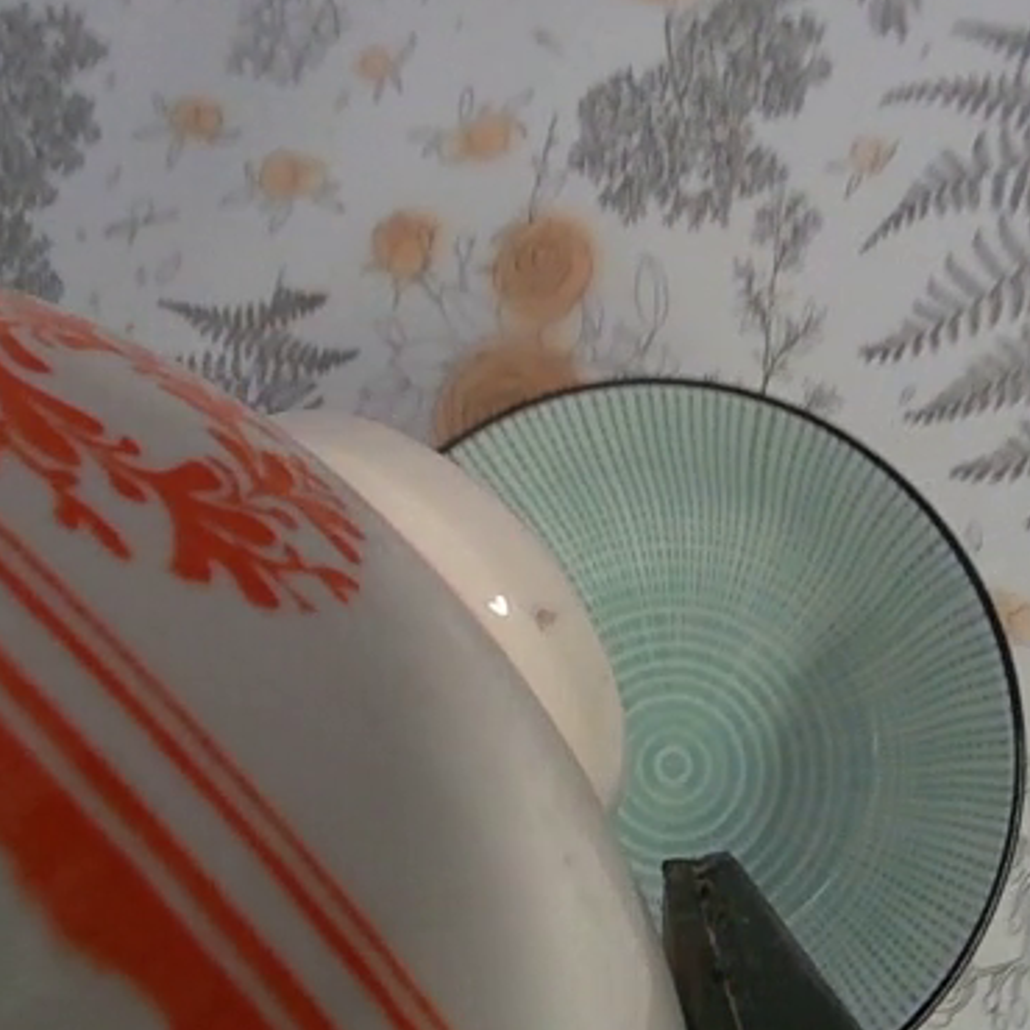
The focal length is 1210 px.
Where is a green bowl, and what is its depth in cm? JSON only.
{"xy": [766, 566], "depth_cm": 21.0}
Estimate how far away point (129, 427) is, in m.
0.072
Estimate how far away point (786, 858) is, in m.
0.210
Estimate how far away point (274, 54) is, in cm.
35.3
